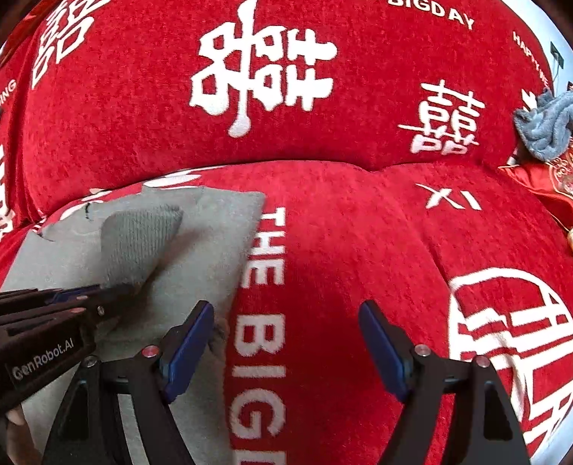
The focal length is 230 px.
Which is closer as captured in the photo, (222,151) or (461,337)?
(461,337)

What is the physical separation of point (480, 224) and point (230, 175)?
0.360 metres

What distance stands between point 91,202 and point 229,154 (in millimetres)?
262

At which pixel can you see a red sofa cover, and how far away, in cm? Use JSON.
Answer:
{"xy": [329, 220], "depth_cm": 23.4}

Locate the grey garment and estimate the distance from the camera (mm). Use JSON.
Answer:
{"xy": [201, 258], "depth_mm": 180}

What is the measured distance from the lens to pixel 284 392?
11.5 centimetres

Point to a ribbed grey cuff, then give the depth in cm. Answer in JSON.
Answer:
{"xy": [140, 239], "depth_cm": 13.2}

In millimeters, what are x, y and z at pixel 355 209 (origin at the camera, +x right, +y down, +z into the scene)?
(78, -26, 254)

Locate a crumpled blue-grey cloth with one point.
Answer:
[551,122]

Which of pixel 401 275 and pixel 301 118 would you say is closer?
pixel 401 275

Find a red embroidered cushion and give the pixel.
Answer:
(555,186)

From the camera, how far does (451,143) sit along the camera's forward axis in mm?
324

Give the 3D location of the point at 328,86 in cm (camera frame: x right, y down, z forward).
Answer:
(5.7, -19.9, 26.6)

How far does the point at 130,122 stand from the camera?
9.89 inches

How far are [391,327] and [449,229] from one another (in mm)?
235

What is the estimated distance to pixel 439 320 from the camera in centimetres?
15.2

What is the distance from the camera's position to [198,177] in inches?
12.63

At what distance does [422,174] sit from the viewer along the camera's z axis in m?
0.341

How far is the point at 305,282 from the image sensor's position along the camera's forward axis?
17.7cm

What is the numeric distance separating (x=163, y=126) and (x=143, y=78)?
0.279 ft

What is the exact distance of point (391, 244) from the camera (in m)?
0.215

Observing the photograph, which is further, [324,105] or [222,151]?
[222,151]
